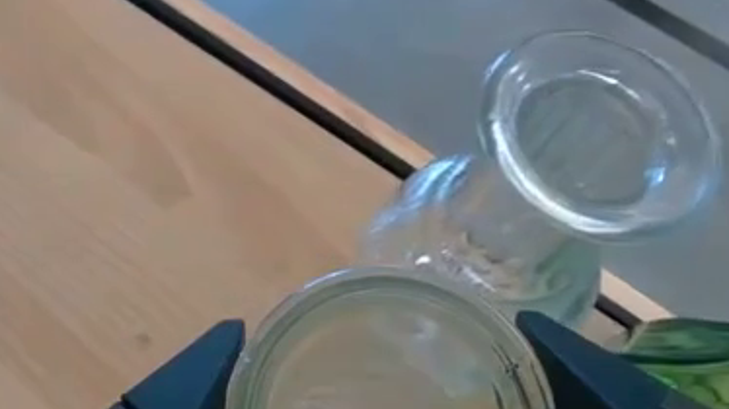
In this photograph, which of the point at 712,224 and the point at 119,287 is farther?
the point at 712,224

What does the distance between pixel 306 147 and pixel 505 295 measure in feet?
0.445

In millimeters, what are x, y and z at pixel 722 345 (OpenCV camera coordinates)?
(98, 39, 180)

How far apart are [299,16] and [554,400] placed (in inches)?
58.07

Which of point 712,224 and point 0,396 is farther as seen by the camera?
point 712,224

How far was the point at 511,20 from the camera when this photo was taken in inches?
61.89

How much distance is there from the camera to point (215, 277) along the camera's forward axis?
0.797 feet

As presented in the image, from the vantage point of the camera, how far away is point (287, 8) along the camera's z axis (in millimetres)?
1482

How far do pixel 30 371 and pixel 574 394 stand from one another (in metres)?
0.202

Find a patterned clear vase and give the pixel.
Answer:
[597,141]

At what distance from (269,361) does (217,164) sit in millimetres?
185

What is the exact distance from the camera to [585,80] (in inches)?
5.42

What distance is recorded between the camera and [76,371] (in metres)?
0.219

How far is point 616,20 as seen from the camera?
1625 mm

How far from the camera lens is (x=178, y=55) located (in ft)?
0.940

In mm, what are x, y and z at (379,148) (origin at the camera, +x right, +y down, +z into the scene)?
(6, -26, 304)

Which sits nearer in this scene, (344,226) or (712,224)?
(344,226)

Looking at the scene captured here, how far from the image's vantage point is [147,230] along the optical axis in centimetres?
24.7
